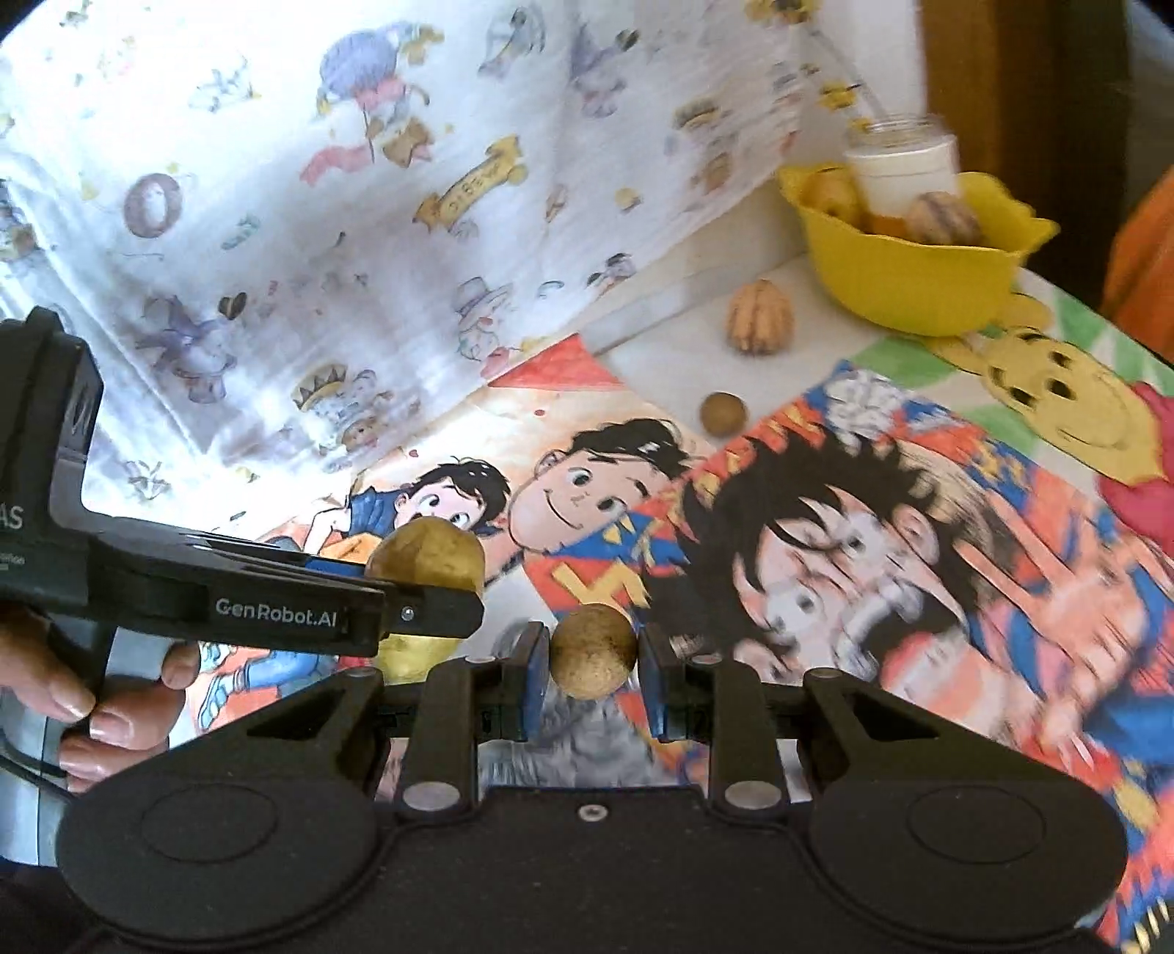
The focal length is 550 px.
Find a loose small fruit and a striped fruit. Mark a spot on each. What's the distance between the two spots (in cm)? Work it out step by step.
Loose small fruit: pixel (723, 410), depth ~ 31.9 cm
Striped fruit: pixel (759, 316), depth ~ 34.8 cm
Difference in the image plane ~ 8.1 cm
Depth difference = 34.8 - 31.9 = 2.9 cm
Total distance = sqrt(difference in the image plane**2 + depth difference**2) = sqrt(8.1**2 + 2.9**2) = 8.6 cm
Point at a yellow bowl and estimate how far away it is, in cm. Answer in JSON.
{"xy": [910, 282], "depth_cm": 29.5}
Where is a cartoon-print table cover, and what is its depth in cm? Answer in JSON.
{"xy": [916, 587], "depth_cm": 23.3}
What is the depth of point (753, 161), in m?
0.34
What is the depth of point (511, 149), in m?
0.25
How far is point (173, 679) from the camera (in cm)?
13.1
